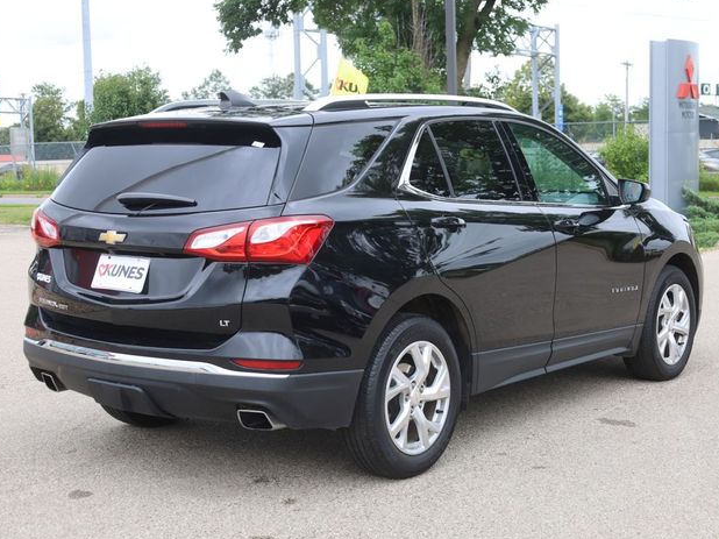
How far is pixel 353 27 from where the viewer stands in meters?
22.4

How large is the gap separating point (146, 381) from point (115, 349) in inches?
9.2

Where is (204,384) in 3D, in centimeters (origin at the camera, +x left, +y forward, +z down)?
(63, 394, 47)

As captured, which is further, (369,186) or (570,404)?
(570,404)

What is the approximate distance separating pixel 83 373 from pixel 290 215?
1189 millimetres

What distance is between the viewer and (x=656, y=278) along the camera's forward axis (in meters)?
6.14

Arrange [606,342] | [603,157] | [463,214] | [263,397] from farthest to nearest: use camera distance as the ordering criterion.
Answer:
[603,157], [606,342], [463,214], [263,397]

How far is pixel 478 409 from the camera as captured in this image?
18.7 feet

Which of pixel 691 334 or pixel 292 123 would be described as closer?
pixel 292 123

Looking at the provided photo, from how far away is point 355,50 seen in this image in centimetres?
2003

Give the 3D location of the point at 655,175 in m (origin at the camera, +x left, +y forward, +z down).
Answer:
(-5.71, 18.80, -1.82)

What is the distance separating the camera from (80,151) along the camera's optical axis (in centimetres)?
495

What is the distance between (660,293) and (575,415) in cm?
114

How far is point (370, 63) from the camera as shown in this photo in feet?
57.4

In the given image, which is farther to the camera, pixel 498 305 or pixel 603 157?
pixel 603 157

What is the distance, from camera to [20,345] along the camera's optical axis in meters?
7.86

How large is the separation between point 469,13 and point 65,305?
58.8 feet

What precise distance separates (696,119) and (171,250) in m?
17.6

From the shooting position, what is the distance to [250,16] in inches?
1226

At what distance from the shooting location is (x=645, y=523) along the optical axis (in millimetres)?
3877

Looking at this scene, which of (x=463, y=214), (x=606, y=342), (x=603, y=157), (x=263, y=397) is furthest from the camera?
(x=603, y=157)

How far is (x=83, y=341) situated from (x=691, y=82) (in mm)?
17516

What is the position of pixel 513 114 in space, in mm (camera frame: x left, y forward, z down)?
(-862, 5452, -865)
